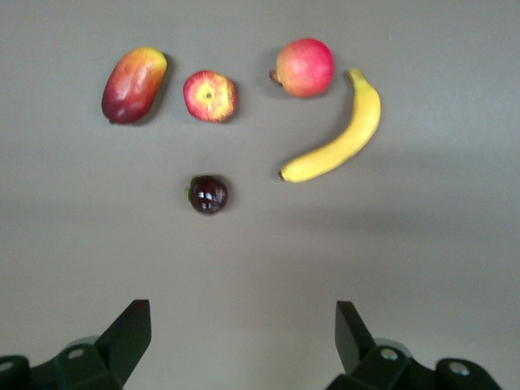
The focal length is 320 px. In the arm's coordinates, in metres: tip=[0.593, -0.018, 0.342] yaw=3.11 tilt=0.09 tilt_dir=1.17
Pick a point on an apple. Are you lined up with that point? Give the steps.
Apple: pixel (209, 96)
Spot straight below the gripper: (263, 199)
Error right in the picture ≈ -0.068 m
Error up in the picture ≈ 0.153 m
Picture right, in the arm's axes = (cos(yaw), sin(yaw)) = (cos(3.11), sin(3.11)) = (-1.000, 0.032)
Picture up, in the arm's axes = (-sin(yaw), cos(yaw)) = (-0.032, -1.000)
Move = error right × picture right + error up × picture up = -0.068 × (-1.000, 0.032) + 0.153 × (-0.032, -1.000) = (0.063, -0.155) m
New position = tip + move = (0.593, -0.018) + (0.063, -0.155) = (0.656, -0.173) m
Length of the move = √(0.063² + (-0.155)²) = 0.167 m
Lined up (within 0.02 m)? 0.167 ≥ 0.02, so no
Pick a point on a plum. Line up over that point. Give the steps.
Plum: pixel (209, 196)
Spot straight below the gripper: (263, 199)
Error right in the picture ≈ -0.078 m
Error up in the picture ≈ 0.015 m
Picture right, in the arm's axes = (cos(yaw), sin(yaw)) = (cos(3.11), sin(3.11)) = (-1.000, 0.032)
Picture up, in the arm's axes = (-sin(yaw), cos(yaw)) = (-0.032, -1.000)
Move = error right × picture right + error up × picture up = -0.078 × (-1.000, 0.032) + 0.015 × (-0.032, -1.000) = (0.078, -0.017) m
New position = tip + move = (0.593, -0.018) + (0.078, -0.017) = (0.671, -0.035) m
Length of the move = √(0.078² + (-0.017)²) = 0.080 m
Lined up already (within 0.02 m)? 0.080 ≥ 0.02, so no
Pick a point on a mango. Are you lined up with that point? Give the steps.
Mango: pixel (132, 84)
Spot straight below the gripper: (263, 199)
Error right in the picture ≈ -0.175 m
Error up in the picture ≈ 0.173 m
Picture right, in the arm's axes = (cos(yaw), sin(yaw)) = (cos(3.11), sin(3.11)) = (-1.000, 0.032)
Picture up, in the arm's axes = (-sin(yaw), cos(yaw)) = (-0.032, -1.000)
Move = error right × picture right + error up × picture up = -0.175 × (-1.000, 0.032) + 0.173 × (-0.032, -1.000) = (0.169, -0.179) m
New position = tip + move = (0.593, -0.018) + (0.169, -0.179) = (0.762, -0.197) m
Length of the move = √(0.169² + (-0.179)²) = 0.246 m
Lined up (within 0.02 m)? 0.246 ≥ 0.02, so no
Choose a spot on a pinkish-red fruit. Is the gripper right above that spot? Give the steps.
Pinkish-red fruit: pixel (305, 67)
Spot straight below the gripper: (263, 199)
Error right in the picture ≈ 0.058 m
Error up in the picture ≈ 0.185 m
Picture right, in the arm's axes = (cos(yaw), sin(yaw)) = (cos(3.11), sin(3.11)) = (-1.000, 0.032)
Picture up, in the arm's axes = (-sin(yaw), cos(yaw)) = (-0.032, -1.000)
Move = error right × picture right + error up × picture up = 0.058 × (-1.000, 0.032) + 0.185 × (-0.032, -1.000) = (-0.064, -0.183) m
New position = tip + move = (0.593, -0.018) + (-0.064, -0.183) = (0.529, -0.201) m
Length of the move = √((-0.064)² + (-0.183)²) = 0.194 m
Lined up (within 0.02 m)? 0.194 ≥ 0.02, so no
